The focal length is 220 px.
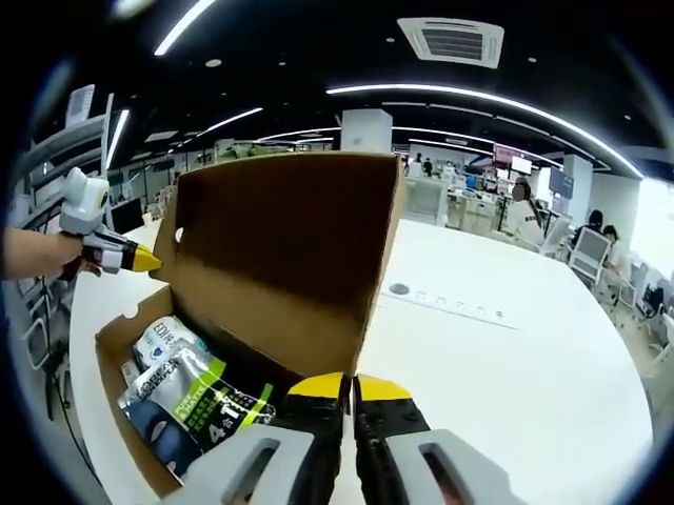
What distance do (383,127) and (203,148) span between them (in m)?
5.139

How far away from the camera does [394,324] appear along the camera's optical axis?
341 mm

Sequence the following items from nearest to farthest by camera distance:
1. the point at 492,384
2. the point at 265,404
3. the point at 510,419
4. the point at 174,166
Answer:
the point at 265,404 → the point at 510,419 → the point at 492,384 → the point at 174,166

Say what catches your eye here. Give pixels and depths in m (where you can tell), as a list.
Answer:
- open shoe box (137, 442)
- raised lid (284, 253)
- soft packets (184, 395): 0.131 m

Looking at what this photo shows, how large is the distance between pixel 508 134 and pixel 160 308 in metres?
7.033

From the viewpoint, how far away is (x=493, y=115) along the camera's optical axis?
3.351 m

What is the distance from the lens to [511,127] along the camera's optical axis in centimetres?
357.4

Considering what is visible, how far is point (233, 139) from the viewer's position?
515.5 cm

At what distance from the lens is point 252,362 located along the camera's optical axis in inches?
6.70

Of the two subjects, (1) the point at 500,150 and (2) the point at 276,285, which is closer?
(2) the point at 276,285

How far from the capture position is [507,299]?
0.398 meters

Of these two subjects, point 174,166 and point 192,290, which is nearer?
point 192,290

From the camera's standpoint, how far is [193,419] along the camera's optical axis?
0.115 metres

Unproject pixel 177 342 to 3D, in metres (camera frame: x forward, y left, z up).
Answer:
(0.186, 0.190, -0.081)

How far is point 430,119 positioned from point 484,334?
6490mm

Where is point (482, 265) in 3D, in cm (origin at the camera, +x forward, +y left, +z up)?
(55.1, -38.7, 1.2)

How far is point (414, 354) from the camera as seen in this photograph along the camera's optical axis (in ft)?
0.930

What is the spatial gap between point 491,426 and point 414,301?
264 millimetres
